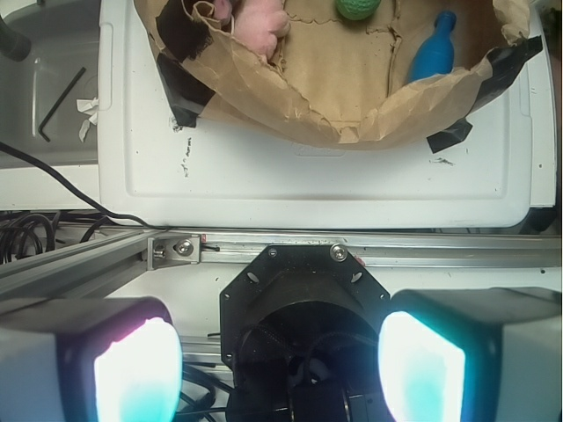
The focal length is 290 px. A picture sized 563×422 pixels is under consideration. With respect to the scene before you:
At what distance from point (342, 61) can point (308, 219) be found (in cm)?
15.3

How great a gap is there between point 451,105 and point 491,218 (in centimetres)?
17.5

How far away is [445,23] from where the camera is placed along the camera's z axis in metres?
0.244

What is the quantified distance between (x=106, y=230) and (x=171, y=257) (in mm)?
88

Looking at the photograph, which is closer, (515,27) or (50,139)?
(515,27)

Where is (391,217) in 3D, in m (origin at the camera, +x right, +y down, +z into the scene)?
(0.122, 0.003, 0.282)

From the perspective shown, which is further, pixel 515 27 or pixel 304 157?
pixel 304 157

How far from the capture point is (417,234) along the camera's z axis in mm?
285

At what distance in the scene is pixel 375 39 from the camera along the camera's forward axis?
0.264m

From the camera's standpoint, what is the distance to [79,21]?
0.953ft

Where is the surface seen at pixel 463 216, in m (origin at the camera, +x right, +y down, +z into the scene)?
(0.194, 0.002, 0.279)

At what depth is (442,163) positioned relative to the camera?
0.276 metres

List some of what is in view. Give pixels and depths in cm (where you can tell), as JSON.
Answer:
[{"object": "aluminium rail", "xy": [106, 258]}, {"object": "shallow brown paper tray", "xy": [290, 109], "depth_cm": 14.7}]

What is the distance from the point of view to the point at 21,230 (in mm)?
322

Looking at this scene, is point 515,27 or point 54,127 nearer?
point 515,27

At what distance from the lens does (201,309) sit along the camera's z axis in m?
0.311

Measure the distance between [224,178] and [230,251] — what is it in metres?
0.073

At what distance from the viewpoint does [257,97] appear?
153 mm
